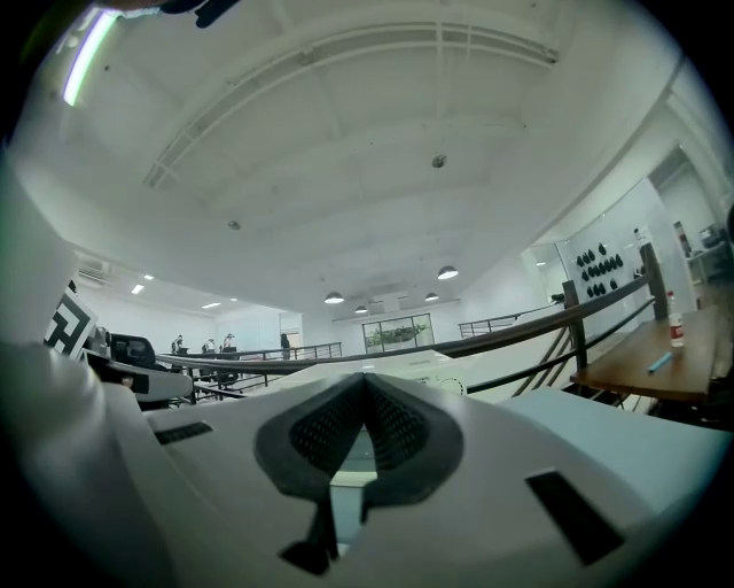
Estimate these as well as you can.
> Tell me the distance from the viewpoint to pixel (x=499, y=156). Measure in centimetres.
I'd estimate 214.0 centimetres.
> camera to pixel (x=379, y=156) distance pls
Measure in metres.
The depth is 2.225 metres.
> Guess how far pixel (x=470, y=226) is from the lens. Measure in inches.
About 149.4 inches from the camera.
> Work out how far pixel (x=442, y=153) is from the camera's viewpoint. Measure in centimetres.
About 219.7 centimetres.
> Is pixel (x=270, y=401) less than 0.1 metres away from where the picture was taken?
Yes.
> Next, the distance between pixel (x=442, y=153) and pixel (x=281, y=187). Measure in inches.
Just about 103.7 inches.
